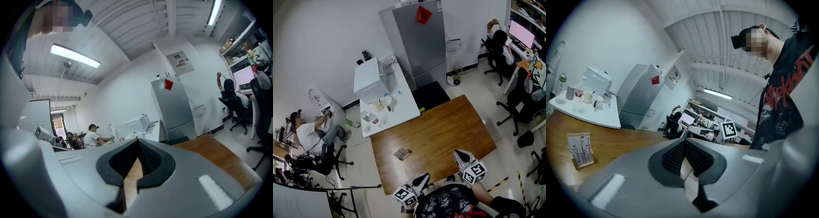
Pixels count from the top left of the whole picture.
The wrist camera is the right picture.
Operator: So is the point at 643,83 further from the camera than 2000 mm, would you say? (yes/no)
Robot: No
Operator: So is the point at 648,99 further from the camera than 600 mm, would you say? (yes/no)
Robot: Yes
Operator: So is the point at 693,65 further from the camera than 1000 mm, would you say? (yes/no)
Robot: Yes
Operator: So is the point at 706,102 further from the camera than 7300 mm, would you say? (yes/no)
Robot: No
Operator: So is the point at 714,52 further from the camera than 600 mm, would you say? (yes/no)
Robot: Yes
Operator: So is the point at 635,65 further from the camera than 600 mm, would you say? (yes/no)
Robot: Yes
